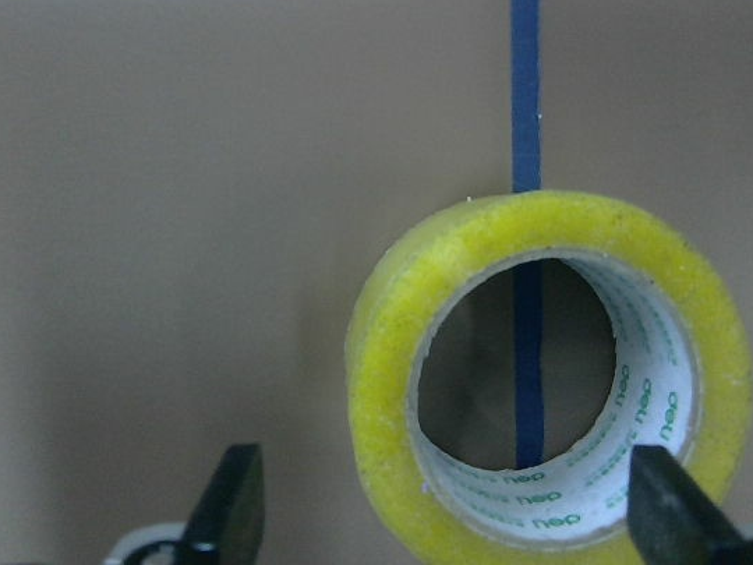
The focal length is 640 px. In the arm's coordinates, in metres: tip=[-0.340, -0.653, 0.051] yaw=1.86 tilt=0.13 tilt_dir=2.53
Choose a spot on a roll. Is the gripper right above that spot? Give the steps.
Roll: pixel (681, 389)
Going straight down, the gripper lands at: (434, 449)
Error right in the picture ≈ 0.070 m
Error up in the picture ≈ 0.012 m
Picture right, in the arm's axes = (cos(yaw), sin(yaw)) = (cos(1.86), sin(1.86)) = (-0.285, 0.958)
Picture up, in the arm's axes = (-sin(yaw), cos(yaw)) = (-0.958, -0.285)
Move = error right · picture right + error up · picture up = 0.070 · (-0.285, 0.958) + 0.012 · (-0.958, -0.285) = (-0.031, 0.064) m
Target = tip + move = (-0.340, -0.653) + (-0.031, 0.064) = (-0.371, -0.589) m
Length of the move = √((-0.031)² + 0.064²) = 0.071 m
Lined up (within 0.02 m)? 0.071 ≥ 0.02, so no
